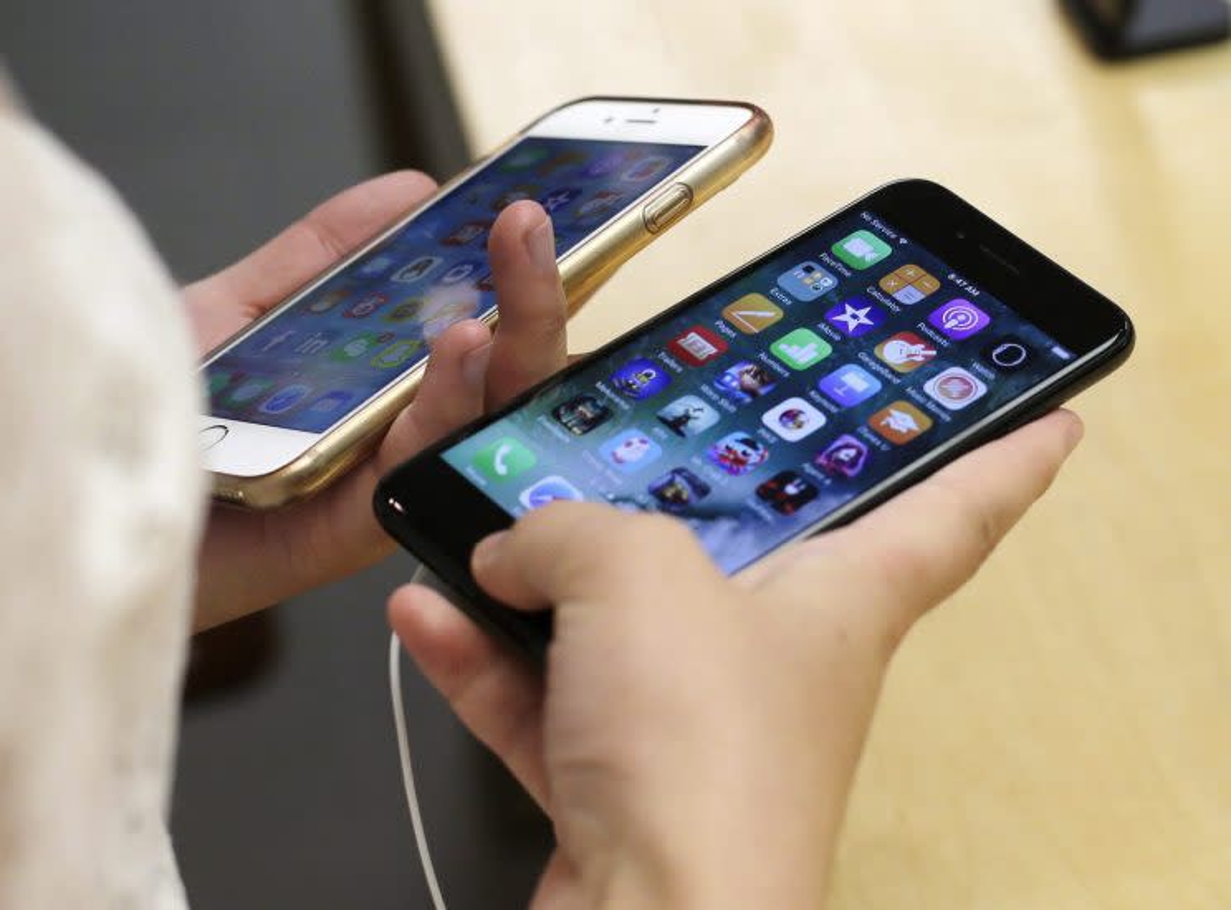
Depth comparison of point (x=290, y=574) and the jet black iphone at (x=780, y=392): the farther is point (x=290, y=574).
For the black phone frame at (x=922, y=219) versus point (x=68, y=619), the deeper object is the black phone frame at (x=922, y=219).
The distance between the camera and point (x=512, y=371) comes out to 451 mm.
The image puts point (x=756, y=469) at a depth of 408 mm.
